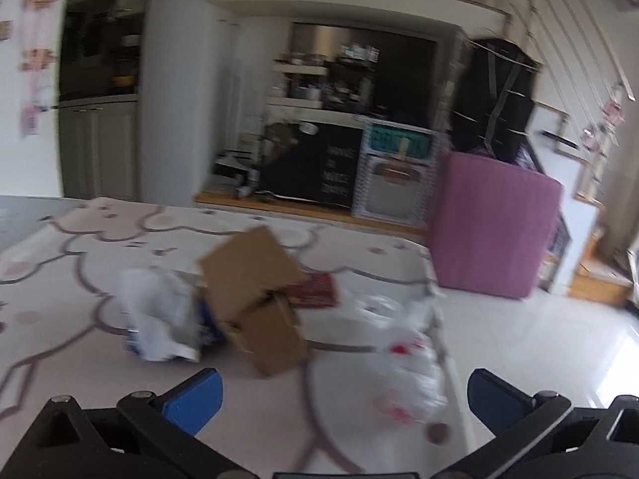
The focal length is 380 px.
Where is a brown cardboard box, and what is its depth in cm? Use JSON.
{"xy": [247, 274], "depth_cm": 33.9}
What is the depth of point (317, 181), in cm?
221.0
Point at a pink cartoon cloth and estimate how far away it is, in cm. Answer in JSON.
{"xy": [38, 325], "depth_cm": 34.3}
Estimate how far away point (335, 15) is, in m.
1.901
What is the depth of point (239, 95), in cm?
233.4
